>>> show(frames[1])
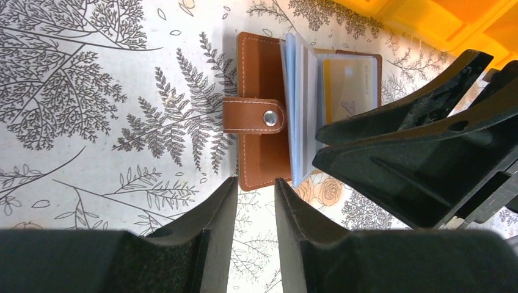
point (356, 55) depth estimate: 22.7 cm
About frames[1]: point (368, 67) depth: 23.3 cm
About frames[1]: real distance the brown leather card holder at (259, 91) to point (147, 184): 9.1 cm
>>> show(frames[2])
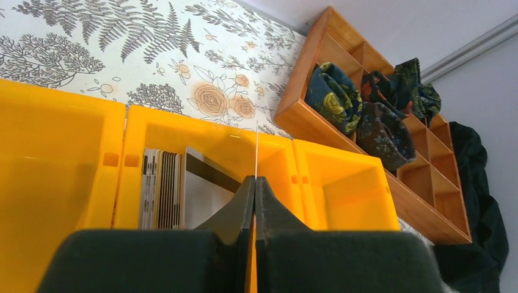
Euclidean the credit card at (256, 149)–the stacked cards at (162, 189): 6.9 cm
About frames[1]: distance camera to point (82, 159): 14.1 cm
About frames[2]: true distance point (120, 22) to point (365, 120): 28.7 cm
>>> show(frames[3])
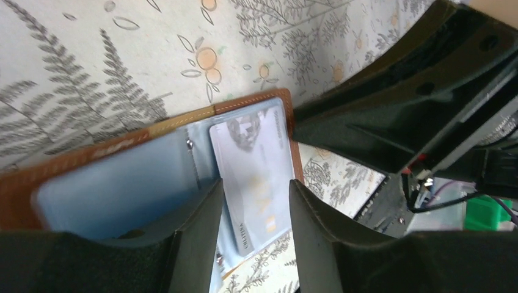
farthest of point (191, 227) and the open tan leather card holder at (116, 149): the open tan leather card holder at (116, 149)
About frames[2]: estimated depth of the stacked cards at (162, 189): 16.0 cm
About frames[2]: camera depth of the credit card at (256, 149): 19.0 cm
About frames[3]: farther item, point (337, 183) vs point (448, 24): point (337, 183)
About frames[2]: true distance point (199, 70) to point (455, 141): 51.3 cm
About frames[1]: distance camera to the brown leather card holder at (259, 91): 17.4 cm
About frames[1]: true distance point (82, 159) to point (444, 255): 16.2 cm
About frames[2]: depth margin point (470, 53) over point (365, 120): 24.4 cm
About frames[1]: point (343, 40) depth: 23.1 cm
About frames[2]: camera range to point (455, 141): 51.6 cm
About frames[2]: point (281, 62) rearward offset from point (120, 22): 12.6 cm
